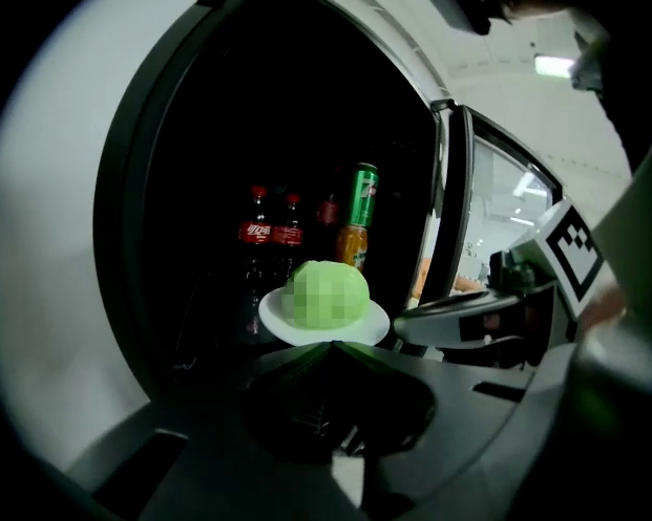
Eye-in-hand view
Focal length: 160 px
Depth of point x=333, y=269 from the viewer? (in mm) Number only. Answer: 147
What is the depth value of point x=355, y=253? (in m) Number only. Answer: 0.269
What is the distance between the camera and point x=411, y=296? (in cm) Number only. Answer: 28.4
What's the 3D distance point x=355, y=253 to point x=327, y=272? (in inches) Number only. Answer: 5.3
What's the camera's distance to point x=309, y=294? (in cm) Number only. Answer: 14.2
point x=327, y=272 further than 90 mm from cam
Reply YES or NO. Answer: YES
